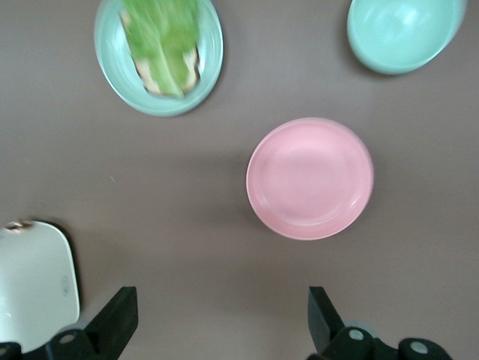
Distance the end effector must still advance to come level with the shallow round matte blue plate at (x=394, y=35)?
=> about 27.4 cm
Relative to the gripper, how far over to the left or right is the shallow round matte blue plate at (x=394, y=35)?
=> 23.1 cm right
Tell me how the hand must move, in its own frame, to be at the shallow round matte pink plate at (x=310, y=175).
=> 12.3 cm right, then 4.6 cm up, then 32.3 cm forward
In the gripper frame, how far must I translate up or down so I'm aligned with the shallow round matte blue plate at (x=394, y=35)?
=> 25.2 cm up
